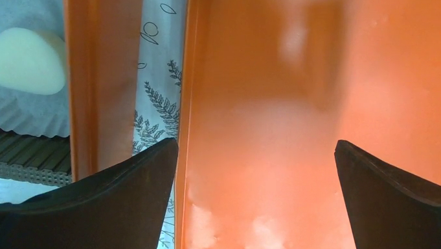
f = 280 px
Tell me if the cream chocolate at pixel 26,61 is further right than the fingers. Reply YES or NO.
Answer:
NO.
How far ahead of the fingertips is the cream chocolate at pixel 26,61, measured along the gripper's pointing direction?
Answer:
1.6 centimetres.
